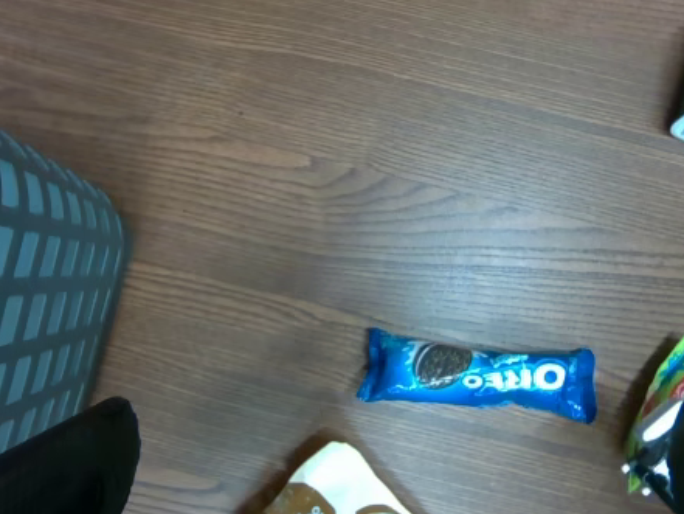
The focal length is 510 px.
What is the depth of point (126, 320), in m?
0.422
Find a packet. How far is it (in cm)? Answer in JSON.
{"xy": [422, 371], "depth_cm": 39.6}
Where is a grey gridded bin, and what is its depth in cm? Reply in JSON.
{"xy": [13, 247], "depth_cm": 24.3}
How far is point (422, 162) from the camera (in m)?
0.446
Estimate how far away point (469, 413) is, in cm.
43.3
